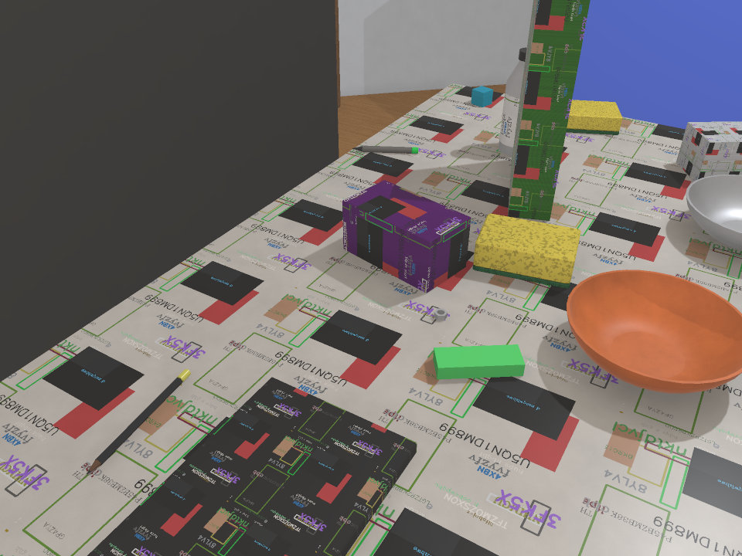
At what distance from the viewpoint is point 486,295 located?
0.764 meters

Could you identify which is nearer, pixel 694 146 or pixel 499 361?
pixel 499 361

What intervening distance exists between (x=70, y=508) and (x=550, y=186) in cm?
66.0

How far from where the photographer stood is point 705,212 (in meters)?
0.899

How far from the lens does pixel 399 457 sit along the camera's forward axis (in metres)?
0.557

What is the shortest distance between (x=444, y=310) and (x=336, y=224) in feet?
0.764

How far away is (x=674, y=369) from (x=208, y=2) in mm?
914

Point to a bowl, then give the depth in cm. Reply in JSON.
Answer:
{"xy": [657, 330], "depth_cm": 70.6}

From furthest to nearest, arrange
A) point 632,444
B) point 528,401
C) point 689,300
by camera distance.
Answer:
point 689,300
point 528,401
point 632,444

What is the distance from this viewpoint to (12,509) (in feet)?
1.737

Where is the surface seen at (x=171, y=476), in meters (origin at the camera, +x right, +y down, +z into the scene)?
(-0.162, 0.162, 0.540)

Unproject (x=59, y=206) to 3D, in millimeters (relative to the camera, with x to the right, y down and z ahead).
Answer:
(-461, -106, 983)

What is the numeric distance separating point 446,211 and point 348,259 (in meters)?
0.136

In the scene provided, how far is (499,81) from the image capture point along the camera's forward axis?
3.537 m

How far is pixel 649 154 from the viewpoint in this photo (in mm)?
1079

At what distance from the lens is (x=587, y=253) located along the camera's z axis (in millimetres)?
837

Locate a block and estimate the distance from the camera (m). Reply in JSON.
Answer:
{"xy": [481, 96], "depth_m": 1.235}

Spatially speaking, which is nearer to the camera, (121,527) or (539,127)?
(121,527)

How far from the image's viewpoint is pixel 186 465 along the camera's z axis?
0.550m
